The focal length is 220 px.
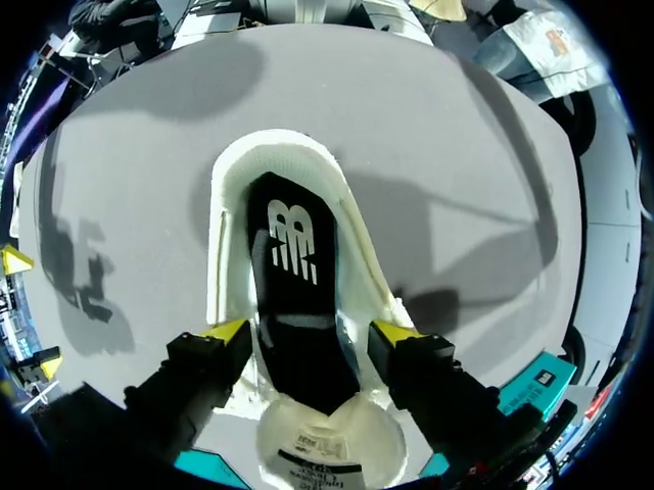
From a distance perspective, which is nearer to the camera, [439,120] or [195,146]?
[195,146]

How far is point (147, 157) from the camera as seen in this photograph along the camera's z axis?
160mm

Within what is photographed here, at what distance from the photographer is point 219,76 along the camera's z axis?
161 millimetres

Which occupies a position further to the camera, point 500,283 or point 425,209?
point 500,283

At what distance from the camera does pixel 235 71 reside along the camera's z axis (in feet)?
0.54

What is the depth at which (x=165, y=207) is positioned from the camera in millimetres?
168

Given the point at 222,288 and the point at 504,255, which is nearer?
the point at 222,288

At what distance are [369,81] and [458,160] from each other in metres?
0.13

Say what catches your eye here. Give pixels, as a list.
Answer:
- black insole [290,256]
- white tongue [328,439]

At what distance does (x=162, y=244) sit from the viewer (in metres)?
0.17

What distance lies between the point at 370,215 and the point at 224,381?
169mm

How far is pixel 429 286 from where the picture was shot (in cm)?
20.3

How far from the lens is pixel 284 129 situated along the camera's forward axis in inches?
6.91

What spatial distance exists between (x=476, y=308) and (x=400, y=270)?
139mm

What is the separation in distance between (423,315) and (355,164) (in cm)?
17.0

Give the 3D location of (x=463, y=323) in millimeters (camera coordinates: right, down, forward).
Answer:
(180, 99, 214)

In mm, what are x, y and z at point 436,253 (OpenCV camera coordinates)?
(121, 10, 201)

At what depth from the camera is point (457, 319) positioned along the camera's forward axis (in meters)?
0.21
